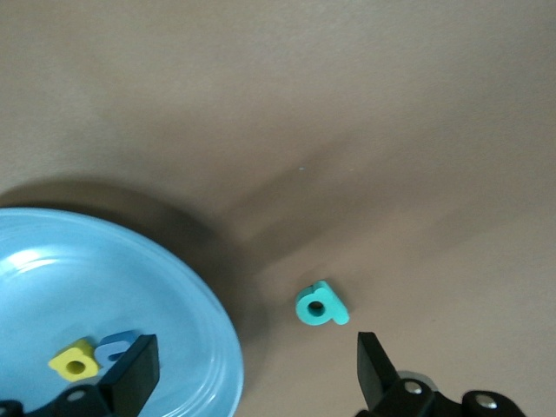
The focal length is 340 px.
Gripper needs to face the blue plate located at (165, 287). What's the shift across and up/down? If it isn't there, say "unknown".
Just 0.056 m left and 0.017 m up.
